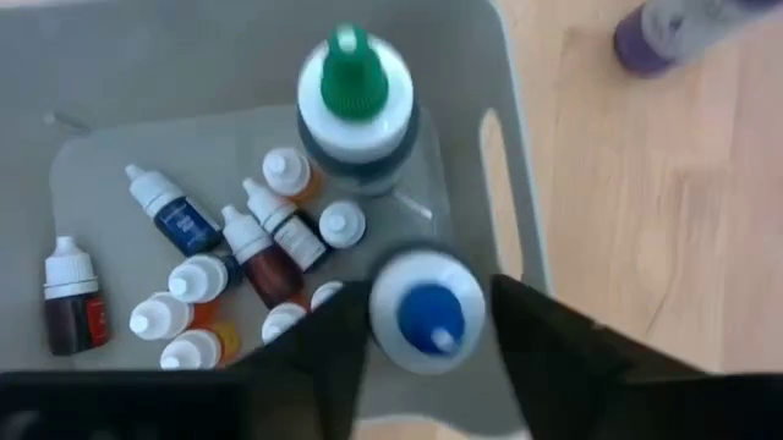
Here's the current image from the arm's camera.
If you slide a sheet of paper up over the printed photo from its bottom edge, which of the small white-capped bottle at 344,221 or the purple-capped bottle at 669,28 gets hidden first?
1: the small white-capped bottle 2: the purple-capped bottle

1

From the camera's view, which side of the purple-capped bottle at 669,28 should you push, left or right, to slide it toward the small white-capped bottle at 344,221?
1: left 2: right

2

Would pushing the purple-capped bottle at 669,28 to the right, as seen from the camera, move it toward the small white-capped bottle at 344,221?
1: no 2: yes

1

